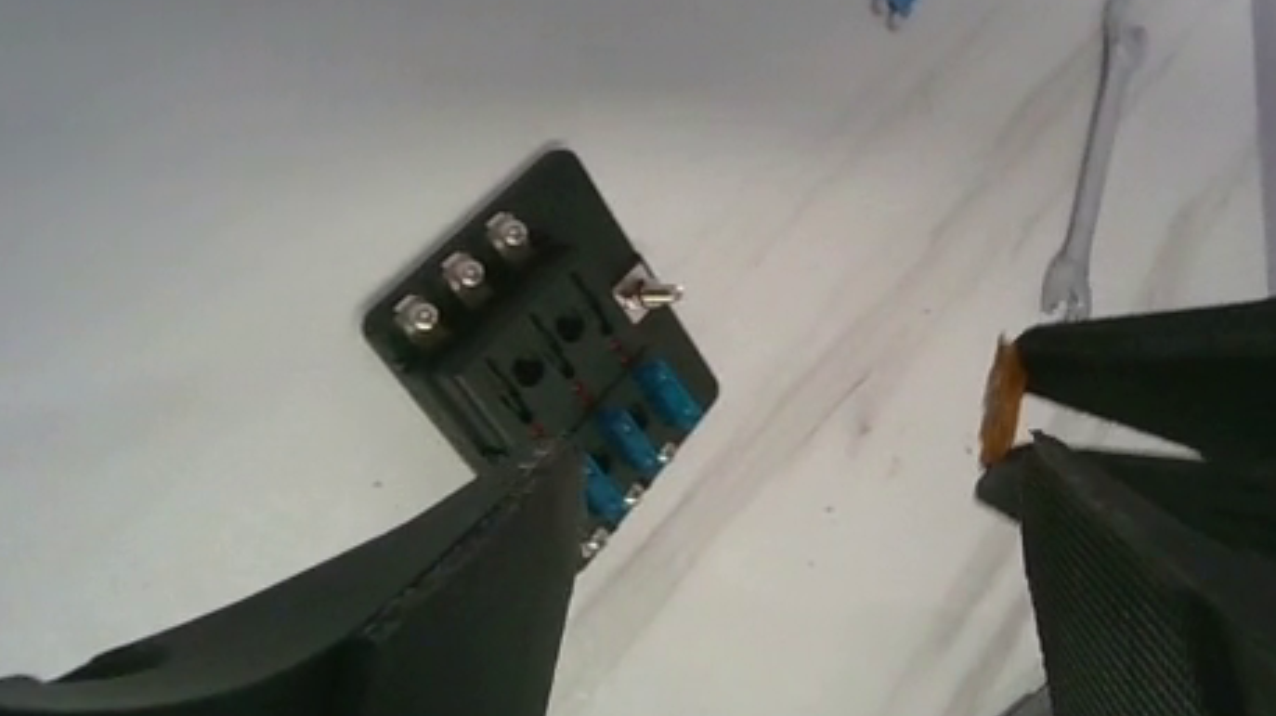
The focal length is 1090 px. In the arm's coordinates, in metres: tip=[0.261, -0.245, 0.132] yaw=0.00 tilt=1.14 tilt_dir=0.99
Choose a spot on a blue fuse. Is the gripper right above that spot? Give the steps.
Blue fuse: pixel (653, 374)
Going straight down, the gripper lands at: (320, 399)
Error right in the image ≈ 0.070 m
Error up in the image ≈ 0.002 m
Image right, in the arm's axes = (cos(yaw), sin(yaw)) = (cos(0.00), sin(0.00)) = (1.000, 0.000)
Image up, in the arm's axes = (-sin(yaw), cos(yaw)) = (0.000, 1.000)
Move = error right · image right + error up · image up = 0.070 · (1.000, 0.000) + 0.002 · (0.000, 1.000) = (0.070, 0.002) m
Goal = tip + move = (0.261, -0.245) + (0.070, 0.002) = (0.331, -0.243) m
Distance to move = √(0.070² + 0.002²) = 0.070 m
Lined up (within 0.02 m)? 0.070 ≥ 0.02, so no
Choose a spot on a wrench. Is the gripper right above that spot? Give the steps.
Wrench: pixel (1124, 40)
Going straight down, the gripper lands at: (320, 399)
Error right in the image ≈ 0.376 m
Error up in the image ≈ 0.142 m
Image right, in the arm's axes = (cos(yaw), sin(yaw)) = (cos(0.00), sin(0.00)) = (1.000, 0.000)
Image up, in the arm's axes = (-sin(yaw), cos(yaw)) = (0.000, 1.000)
Move = error right · image right + error up · image up = 0.376 · (1.000, 0.000) + 0.142 · (0.000, 1.000) = (0.376, 0.142) m
Goal = tip + move = (0.261, -0.245) + (0.376, 0.142) = (0.637, -0.103) m
Distance to move = √(0.376² + 0.142²) = 0.402 m
Lined up (within 0.02 m)? 0.402 ≥ 0.02, so no
